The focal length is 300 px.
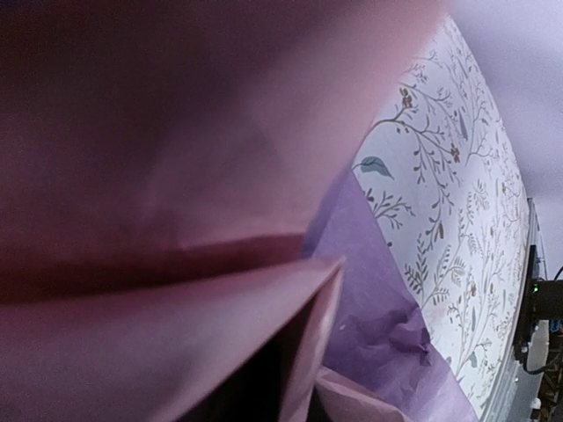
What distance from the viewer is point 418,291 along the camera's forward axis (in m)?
0.160

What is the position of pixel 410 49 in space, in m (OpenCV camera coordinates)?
(0.108, -0.130, 0.208)

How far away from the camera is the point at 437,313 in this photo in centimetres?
17.1

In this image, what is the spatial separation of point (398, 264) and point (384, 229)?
0.072 feet

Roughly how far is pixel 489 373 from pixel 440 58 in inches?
13.12

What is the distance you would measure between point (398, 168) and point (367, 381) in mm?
116

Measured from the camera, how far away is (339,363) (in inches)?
4.48

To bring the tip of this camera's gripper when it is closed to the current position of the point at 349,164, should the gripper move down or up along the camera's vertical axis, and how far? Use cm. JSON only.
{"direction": "up", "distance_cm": 7.2}

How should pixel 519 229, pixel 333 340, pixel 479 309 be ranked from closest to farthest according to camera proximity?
pixel 333 340 → pixel 479 309 → pixel 519 229

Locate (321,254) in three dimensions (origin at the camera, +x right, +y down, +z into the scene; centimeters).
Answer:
(1.7, 1.8, 11.5)

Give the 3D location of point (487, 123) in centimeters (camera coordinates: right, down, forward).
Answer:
(26.5, -10.6, 30.8)

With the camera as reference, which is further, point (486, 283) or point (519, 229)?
point (519, 229)

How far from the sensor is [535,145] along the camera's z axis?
393 millimetres

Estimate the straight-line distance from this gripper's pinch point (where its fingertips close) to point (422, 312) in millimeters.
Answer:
110

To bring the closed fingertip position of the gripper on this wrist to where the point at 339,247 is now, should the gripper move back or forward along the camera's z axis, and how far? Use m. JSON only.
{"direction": "forward", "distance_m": 0.028}

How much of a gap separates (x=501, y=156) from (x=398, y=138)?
277 millimetres

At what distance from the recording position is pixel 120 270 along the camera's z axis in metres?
0.073

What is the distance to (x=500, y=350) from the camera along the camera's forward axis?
252 millimetres

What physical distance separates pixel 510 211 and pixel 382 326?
0.322 meters

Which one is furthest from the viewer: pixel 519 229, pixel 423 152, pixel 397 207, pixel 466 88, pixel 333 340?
pixel 519 229

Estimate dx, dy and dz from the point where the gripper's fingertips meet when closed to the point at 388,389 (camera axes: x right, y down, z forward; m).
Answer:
(0.054, 0.039, 0.030)

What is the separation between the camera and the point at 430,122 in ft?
0.657

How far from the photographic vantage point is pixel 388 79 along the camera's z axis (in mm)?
175

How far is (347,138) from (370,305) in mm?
80

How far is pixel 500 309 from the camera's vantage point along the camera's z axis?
25.6cm

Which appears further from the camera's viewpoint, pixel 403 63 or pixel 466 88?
pixel 466 88

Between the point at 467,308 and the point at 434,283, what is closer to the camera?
the point at 434,283
